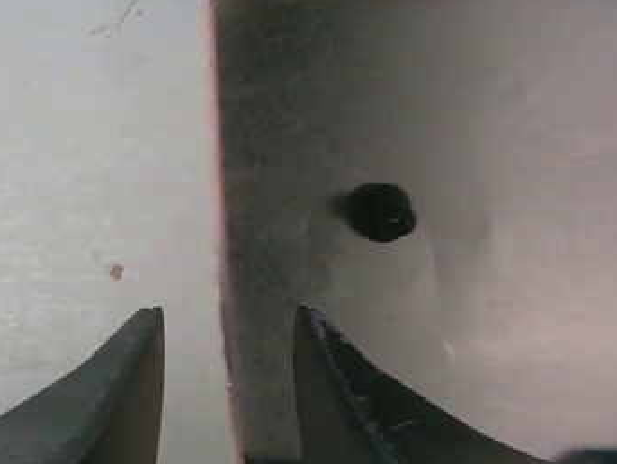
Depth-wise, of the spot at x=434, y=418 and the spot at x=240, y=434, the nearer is the spot at x=434, y=418.
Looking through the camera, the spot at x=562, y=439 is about 21 cm away.
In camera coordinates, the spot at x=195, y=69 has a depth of 19 cm.
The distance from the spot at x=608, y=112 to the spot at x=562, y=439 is 9 cm.
